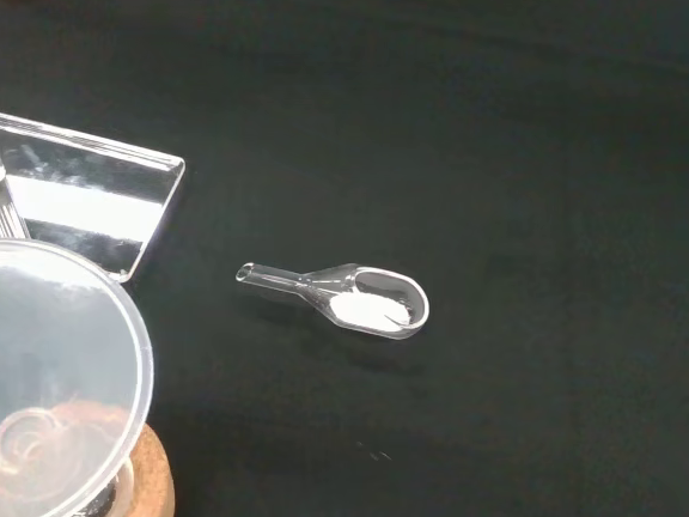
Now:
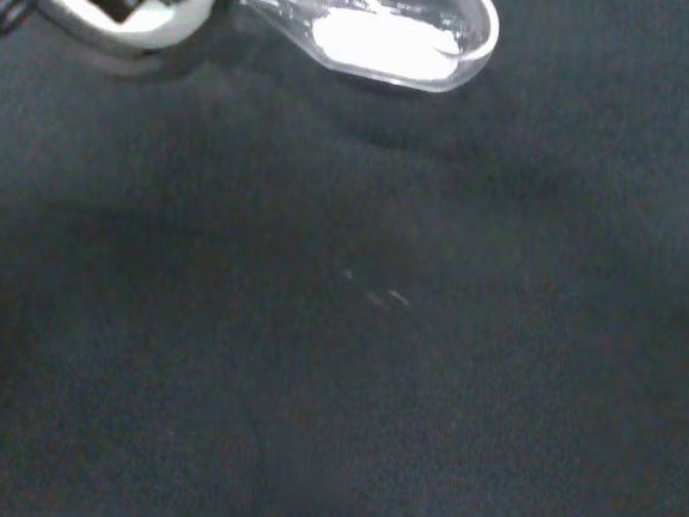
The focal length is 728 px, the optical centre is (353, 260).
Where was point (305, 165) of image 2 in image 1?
[333, 383]
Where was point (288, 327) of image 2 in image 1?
[333, 473]
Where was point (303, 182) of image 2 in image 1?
[333, 392]
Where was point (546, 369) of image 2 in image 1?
[459, 488]
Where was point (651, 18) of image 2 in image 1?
[506, 290]
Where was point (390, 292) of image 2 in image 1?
[382, 452]
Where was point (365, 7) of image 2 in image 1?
[358, 294]
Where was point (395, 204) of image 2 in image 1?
[380, 403]
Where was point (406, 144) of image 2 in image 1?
[383, 368]
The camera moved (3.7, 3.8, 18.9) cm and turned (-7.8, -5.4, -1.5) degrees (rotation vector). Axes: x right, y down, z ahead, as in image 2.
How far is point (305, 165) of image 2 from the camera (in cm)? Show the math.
Same point in image 1: (333, 383)
Lens distortion: small
Corrected for the turn = (333, 383) rotated by (7.8, 5.4, 1.5) degrees = (400, 283)
Shift in y = 283 - 165 = 118 px
Pixels from centre = 283 - 260 = 23 px
Depth = (focal length * move down - pixels from centre * move ahead) / shift = (728 * 3.8 - 23 * 18.9) / 118 = (2766.4 - 434.7) / 118 = 2331.7 / 118 = 19.8 cm
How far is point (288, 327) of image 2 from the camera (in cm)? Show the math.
Same point in image 1: (333, 473)
Lens distortion: small
Corrected for the turn = (333, 473) rotated by (7.8, 5.4, 1.5) degrees = (397, 369)
Shift in x = 397 - 288 = 109 px
Pixels from centre = 397 - 353 = 44 px
Depth = (focal length * move right - pixels from centre * move ahead) / shift = (728 * 3.7 - 44 * 18.9) / 109 = (2693.6 - 831.6) / 109 = 1862 / 109 = 17.1 cm
